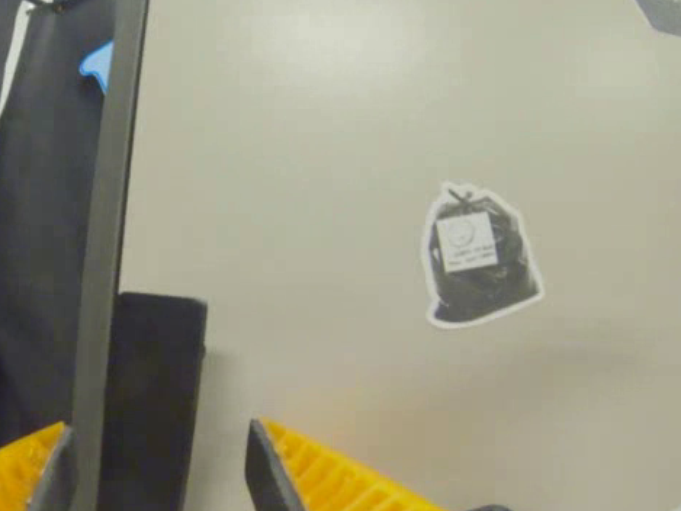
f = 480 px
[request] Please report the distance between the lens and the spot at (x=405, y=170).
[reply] 17.2 cm
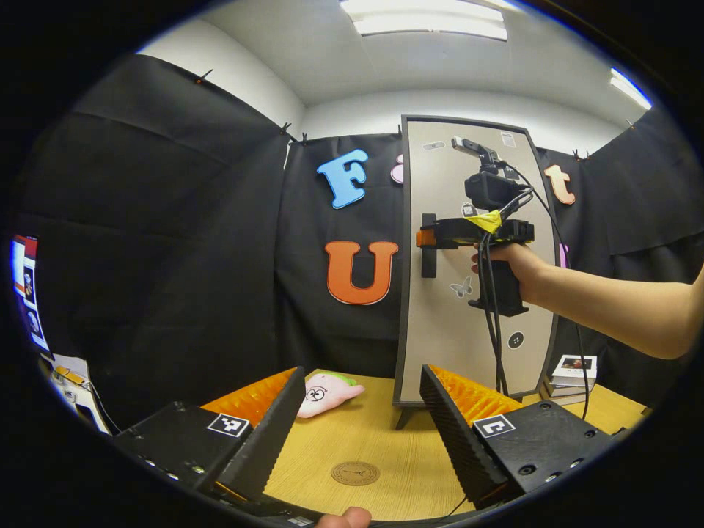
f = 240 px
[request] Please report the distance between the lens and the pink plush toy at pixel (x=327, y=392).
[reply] 54.5 cm
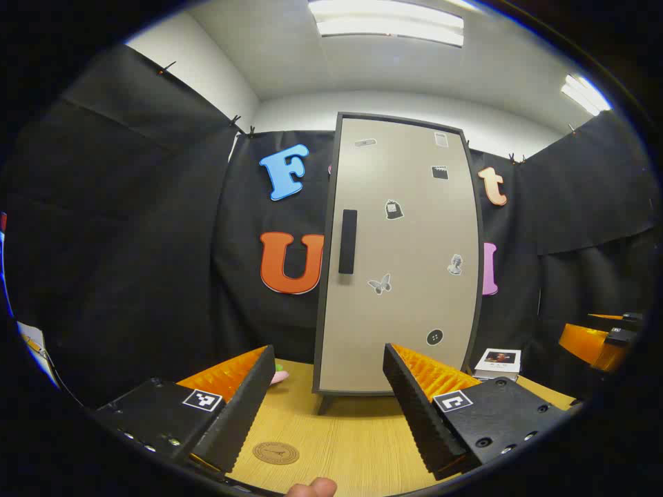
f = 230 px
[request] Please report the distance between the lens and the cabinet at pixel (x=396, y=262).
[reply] 44.8 cm
